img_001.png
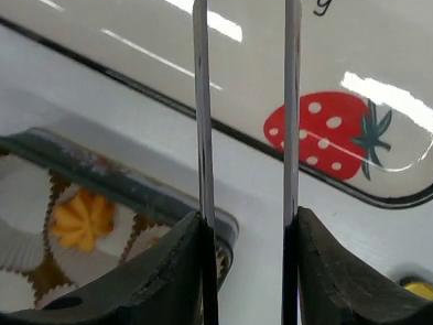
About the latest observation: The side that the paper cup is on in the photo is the left.
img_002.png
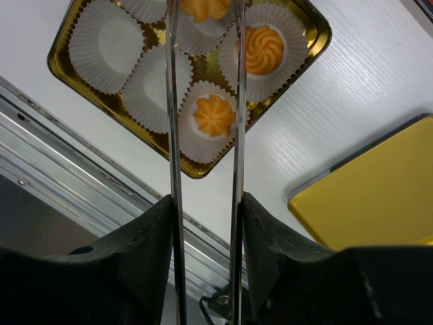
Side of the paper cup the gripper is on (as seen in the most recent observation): right
